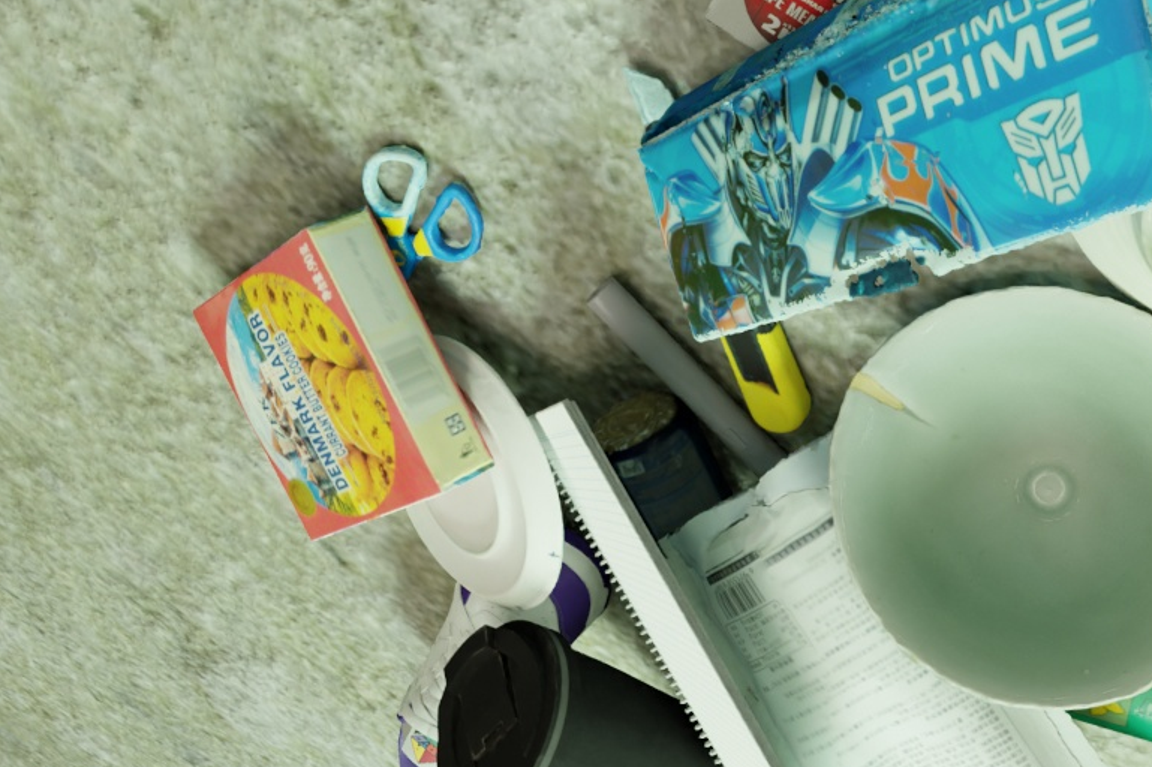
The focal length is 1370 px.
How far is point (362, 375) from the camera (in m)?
0.692
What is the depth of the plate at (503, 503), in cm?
73.2
